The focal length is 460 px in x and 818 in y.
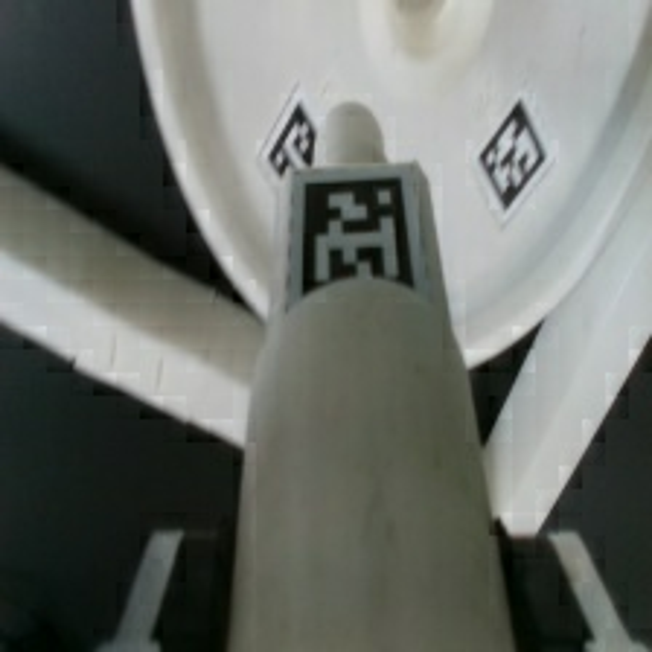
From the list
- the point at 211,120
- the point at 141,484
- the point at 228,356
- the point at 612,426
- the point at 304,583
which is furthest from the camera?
the point at 141,484

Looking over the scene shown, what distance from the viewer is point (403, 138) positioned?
0.191m

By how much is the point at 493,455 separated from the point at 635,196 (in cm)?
9.8

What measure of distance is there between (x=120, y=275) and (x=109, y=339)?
0.65 inches

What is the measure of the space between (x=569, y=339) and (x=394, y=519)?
0.175m

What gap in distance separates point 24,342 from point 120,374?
7.2 cm

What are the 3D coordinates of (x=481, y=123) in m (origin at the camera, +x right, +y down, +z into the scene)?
(0.062, -0.045, 0.189)

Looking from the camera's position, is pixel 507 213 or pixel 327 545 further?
pixel 507 213

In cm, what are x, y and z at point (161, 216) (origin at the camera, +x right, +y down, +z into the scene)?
(-7.6, -2.6, 20.7)

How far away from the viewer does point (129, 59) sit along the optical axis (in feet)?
0.601

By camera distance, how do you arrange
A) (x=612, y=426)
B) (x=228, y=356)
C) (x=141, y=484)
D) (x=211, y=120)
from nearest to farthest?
(x=211, y=120)
(x=228, y=356)
(x=612, y=426)
(x=141, y=484)

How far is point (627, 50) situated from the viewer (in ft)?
0.581

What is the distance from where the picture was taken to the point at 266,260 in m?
0.205

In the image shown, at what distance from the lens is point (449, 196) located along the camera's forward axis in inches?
7.86

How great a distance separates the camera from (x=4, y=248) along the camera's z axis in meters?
0.184

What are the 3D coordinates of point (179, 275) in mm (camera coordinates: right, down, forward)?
(-70, -12, 212)

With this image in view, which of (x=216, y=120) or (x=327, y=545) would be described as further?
(x=216, y=120)

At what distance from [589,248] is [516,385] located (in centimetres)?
5.8

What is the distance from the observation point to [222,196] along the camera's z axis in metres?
0.192

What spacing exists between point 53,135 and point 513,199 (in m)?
0.197

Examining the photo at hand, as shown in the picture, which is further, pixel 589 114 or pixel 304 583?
pixel 589 114

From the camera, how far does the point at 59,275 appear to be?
0.190 m

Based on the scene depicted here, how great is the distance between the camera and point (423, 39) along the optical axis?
0.174 metres
